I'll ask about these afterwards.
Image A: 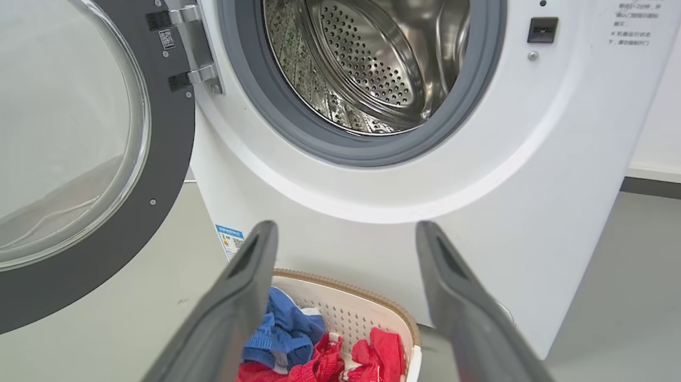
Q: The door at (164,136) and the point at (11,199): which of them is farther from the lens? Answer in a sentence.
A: Between the door at (164,136) and the point at (11,199), the one lying at greater depth is the door at (164,136).
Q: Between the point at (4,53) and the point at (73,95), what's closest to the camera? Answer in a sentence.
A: Weighing the point at (4,53) against the point at (73,95) for camera distance, the nearer is the point at (4,53).
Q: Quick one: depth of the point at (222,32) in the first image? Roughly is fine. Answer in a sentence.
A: The estimated depth of the point at (222,32) in the first image from the camera is 473 millimetres.
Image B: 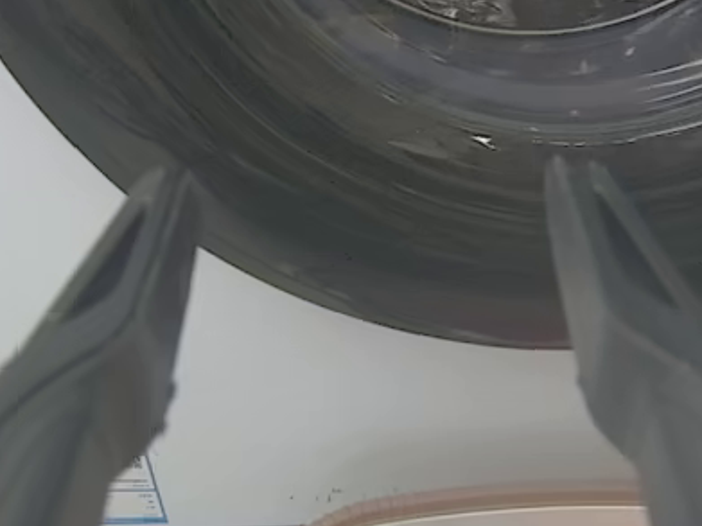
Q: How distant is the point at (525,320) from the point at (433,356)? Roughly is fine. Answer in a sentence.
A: A straight line from the point at (433,356) to the point at (525,320) would be 88 millimetres long.
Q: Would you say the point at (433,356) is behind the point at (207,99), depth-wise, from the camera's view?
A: Yes.
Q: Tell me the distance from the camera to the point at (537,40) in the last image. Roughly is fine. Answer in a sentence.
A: The scene depth at the point at (537,40) in the last image is 395 millimetres.
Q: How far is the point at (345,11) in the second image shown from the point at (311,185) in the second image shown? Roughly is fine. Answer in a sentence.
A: A straight line from the point at (345,11) in the second image shown to the point at (311,185) in the second image shown would be 79 millimetres long.
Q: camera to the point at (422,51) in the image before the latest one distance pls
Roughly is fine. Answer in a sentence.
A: The camera sees the point at (422,51) in the image before the latest one at a depth of 734 millimetres.
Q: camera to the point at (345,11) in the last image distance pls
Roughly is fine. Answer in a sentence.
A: The range from the camera to the point at (345,11) in the last image is 377 millimetres.
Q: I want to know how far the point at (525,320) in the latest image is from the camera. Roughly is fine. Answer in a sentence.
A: Seen from the camera, the point at (525,320) in the latest image lies at a depth of 403 millimetres.
